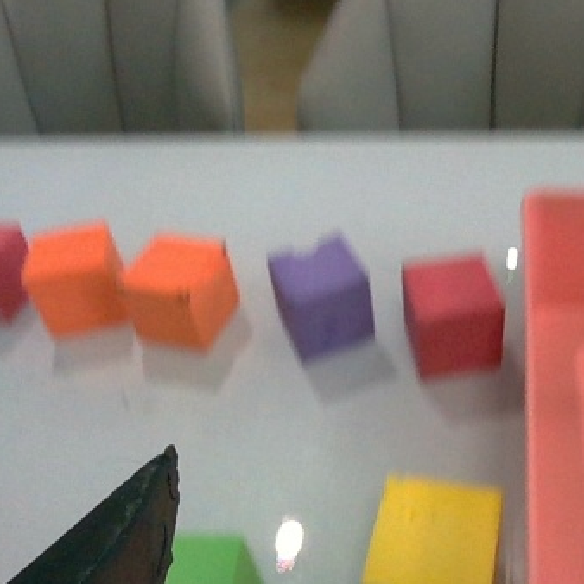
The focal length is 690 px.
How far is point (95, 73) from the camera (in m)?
0.985
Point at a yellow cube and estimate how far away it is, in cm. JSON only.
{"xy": [431, 565], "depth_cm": 33.2}
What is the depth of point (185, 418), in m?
0.503
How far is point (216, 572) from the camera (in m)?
0.336
